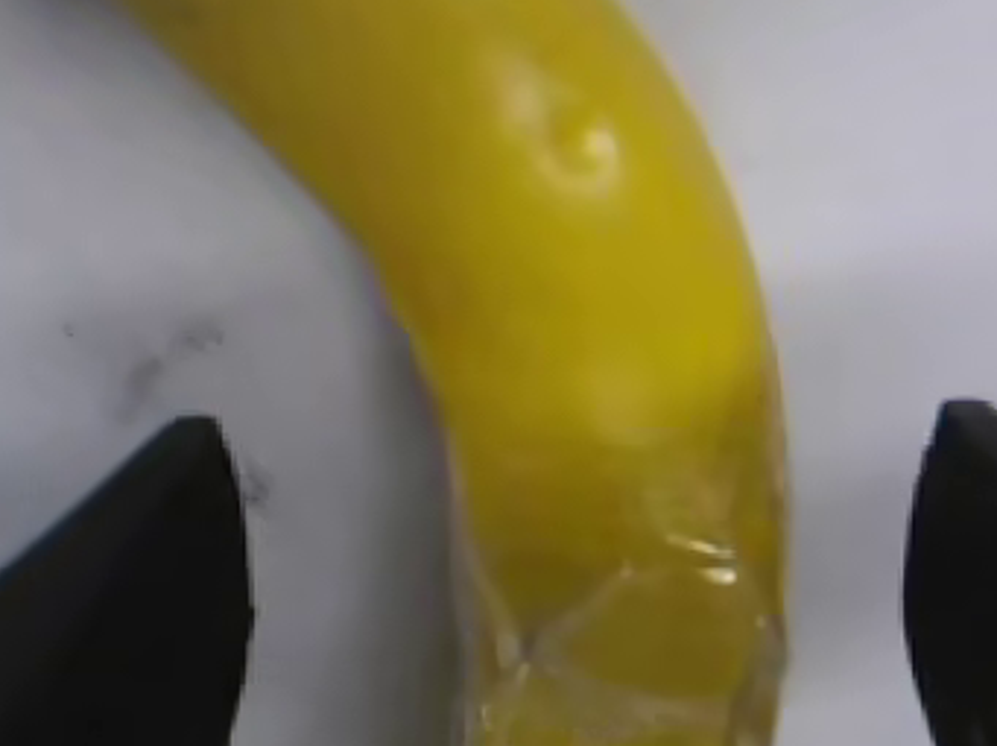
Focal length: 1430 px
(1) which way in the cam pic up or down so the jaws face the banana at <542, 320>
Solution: up
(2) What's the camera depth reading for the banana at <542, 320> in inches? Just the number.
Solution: 4.2
